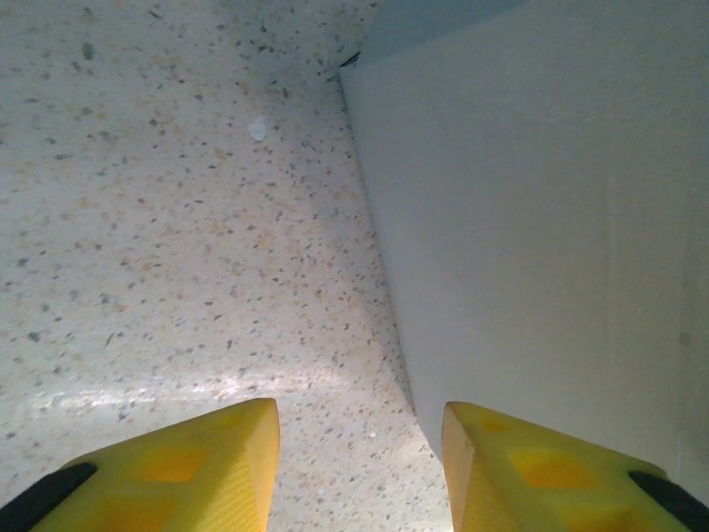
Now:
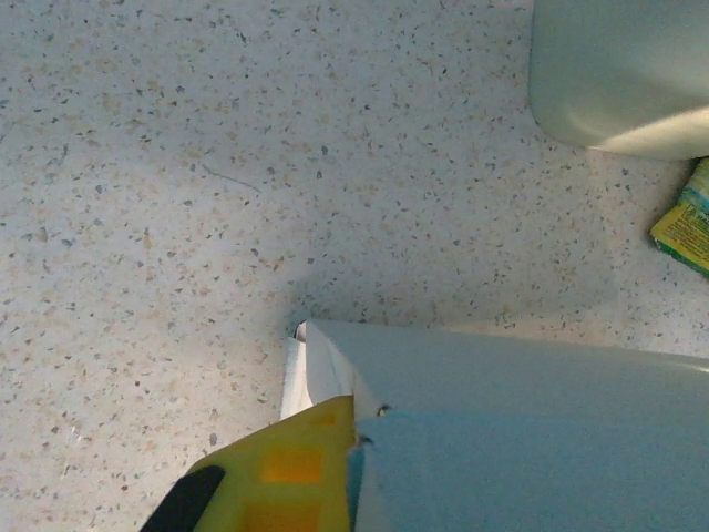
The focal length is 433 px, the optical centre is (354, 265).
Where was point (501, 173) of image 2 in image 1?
out of view
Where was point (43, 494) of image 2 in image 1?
out of view
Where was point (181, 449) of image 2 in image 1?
[39, 54]
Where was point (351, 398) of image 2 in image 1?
moved
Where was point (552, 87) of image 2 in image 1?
out of view
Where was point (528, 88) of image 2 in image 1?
out of view
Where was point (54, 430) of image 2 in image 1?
out of view
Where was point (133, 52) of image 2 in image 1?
out of view
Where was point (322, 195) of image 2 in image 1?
out of view
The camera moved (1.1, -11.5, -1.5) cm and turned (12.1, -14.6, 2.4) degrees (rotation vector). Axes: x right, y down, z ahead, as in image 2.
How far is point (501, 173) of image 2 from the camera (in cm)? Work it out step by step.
In image 1: out of view, so can't triangulate
Estimated depth ≈ 22.3 cm
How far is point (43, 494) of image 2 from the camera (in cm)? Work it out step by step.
In image 1: out of view, so can't triangulate
Estimated depth ≈ 17.9 cm
